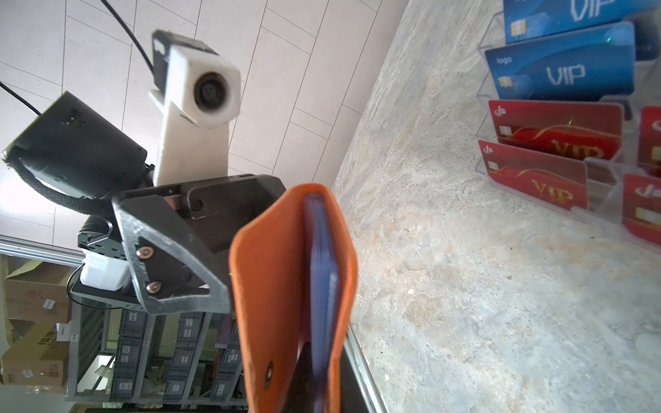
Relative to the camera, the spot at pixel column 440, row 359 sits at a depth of 0.247 meters.
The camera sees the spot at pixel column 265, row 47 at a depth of 0.580 meters.
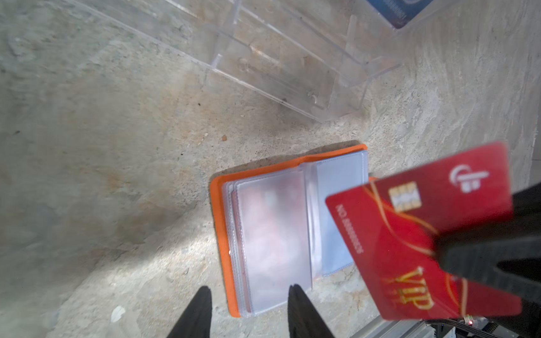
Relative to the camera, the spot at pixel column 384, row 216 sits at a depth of 0.092 meters.
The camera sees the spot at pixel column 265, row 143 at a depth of 0.156 meters.
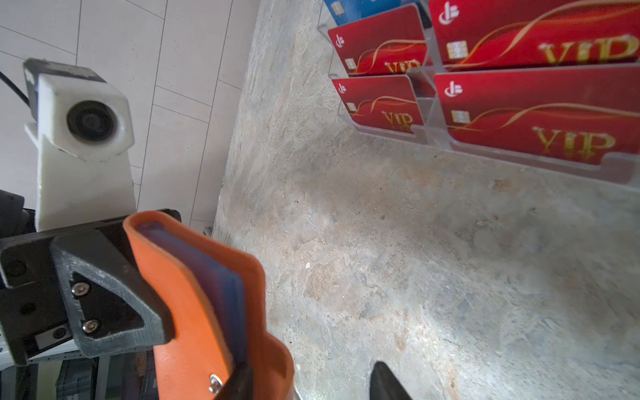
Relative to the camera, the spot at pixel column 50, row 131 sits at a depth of 0.121 meters.
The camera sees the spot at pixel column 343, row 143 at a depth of 0.295 meters.
